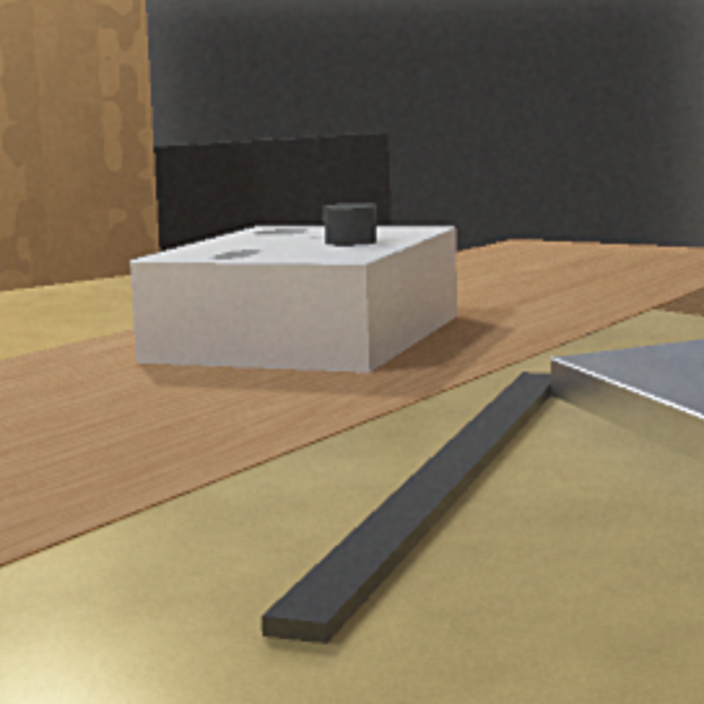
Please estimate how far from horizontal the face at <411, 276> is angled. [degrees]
~90 deg.
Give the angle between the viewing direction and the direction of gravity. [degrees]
~78 deg.
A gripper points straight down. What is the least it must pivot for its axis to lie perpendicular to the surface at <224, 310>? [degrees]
~90 deg.
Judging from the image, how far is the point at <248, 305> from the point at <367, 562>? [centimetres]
~23.9cm.
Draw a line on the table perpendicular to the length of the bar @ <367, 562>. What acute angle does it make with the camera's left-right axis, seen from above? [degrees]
~22 deg.
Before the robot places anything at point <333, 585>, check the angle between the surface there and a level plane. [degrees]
~0 deg.
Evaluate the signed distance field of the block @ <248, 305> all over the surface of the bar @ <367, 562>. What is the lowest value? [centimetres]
~6.3cm.
